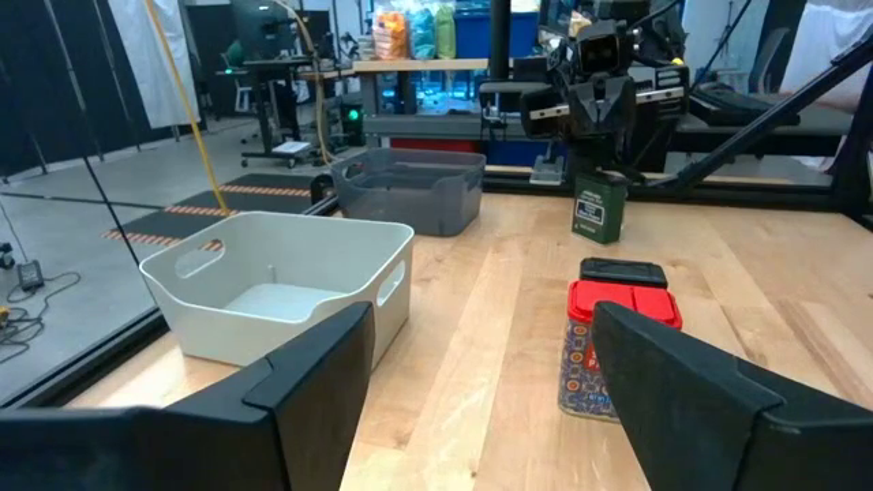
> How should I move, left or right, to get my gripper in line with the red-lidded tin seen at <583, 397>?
It's right for the red-lidded tin seen at <583, 397>.
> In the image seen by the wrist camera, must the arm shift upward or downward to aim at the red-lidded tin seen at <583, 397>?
It's down.
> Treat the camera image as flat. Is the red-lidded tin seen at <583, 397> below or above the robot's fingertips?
In the camera image, the red-lidded tin seen at <583, 397> is below the robot's fingertips.
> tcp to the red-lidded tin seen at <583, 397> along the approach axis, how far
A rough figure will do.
Approximately 0.14 meters.
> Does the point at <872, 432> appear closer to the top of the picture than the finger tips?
No.
